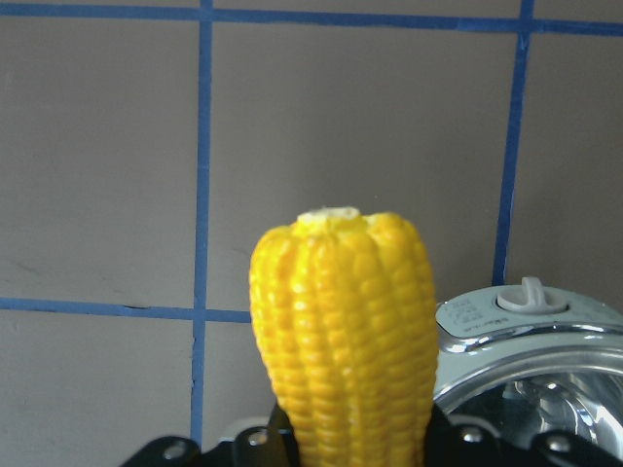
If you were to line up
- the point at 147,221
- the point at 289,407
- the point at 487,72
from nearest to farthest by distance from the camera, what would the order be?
1. the point at 289,407
2. the point at 487,72
3. the point at 147,221

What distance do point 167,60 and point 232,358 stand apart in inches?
9.65

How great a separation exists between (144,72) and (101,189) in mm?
99

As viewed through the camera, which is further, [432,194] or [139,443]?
[139,443]

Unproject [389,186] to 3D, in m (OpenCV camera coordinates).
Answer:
(0.059, -0.037, 0.356)

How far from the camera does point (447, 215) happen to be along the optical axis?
35.6cm

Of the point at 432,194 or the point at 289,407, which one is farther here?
the point at 432,194

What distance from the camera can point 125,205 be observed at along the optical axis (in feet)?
1.199

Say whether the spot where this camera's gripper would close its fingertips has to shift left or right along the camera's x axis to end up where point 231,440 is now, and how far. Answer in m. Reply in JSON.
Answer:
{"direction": "left", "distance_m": 0.034}

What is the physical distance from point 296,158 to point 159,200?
116 millimetres

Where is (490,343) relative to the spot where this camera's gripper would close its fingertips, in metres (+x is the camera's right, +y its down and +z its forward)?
(0.084, 0.003, 0.087)

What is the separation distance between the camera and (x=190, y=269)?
14.53 inches

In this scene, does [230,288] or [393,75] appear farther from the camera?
[230,288]

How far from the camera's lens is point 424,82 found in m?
0.346

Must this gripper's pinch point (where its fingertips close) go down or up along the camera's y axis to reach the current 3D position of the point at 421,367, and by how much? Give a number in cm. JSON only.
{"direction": "up", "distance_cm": 2.2}

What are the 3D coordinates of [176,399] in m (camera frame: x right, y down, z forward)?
(-0.118, 0.141, 0.381)

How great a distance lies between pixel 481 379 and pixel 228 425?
0.236 metres

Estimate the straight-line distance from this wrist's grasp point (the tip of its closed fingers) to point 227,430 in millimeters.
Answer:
262

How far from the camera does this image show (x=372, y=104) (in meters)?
0.350

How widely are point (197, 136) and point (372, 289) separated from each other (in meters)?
0.281

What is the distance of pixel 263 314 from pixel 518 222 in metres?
0.292

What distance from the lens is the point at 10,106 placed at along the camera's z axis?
360mm

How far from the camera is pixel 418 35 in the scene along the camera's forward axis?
1.125ft

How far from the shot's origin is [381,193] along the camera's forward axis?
35.7 cm

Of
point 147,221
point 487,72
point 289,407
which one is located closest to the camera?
point 289,407

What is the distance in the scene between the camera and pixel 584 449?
0.104 meters

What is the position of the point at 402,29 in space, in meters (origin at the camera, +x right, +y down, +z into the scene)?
(0.066, -0.155, 0.343)
